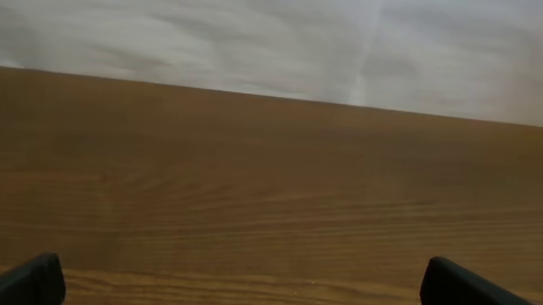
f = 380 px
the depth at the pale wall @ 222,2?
It's about 21.8 inches away.
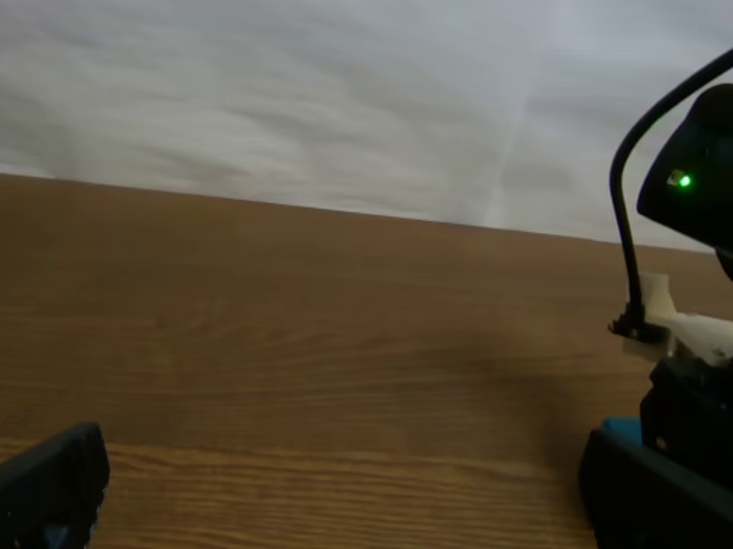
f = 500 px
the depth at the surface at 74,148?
It's about 22.2 inches away.
